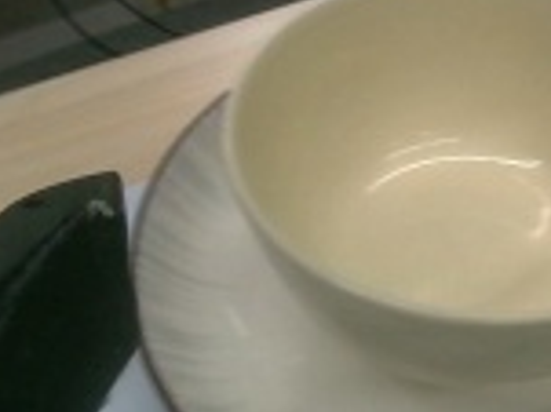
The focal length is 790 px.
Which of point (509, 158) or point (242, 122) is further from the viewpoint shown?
point (509, 158)

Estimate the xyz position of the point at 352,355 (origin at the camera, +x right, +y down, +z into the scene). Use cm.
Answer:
(2.2, 4.1, 22.1)

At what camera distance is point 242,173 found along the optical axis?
18.5cm

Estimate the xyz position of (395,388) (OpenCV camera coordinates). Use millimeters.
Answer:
(33, 48, 212)

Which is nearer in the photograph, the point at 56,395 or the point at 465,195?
the point at 56,395

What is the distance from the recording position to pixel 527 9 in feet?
0.72

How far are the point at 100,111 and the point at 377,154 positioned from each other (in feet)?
0.47

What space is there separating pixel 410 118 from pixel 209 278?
8.0 cm

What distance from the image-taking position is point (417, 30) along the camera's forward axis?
0.23 m

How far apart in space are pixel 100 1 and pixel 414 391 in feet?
4.85

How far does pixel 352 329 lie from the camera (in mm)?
176

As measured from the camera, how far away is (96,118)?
13.65 inches

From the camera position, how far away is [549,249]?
235 millimetres

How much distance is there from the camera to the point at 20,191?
32.2cm

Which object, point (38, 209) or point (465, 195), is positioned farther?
point (465, 195)

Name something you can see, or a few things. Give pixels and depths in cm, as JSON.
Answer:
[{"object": "bowl", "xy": [479, 162], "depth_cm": 26.0}]

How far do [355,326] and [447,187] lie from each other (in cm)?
10.0

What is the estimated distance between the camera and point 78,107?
1.157ft
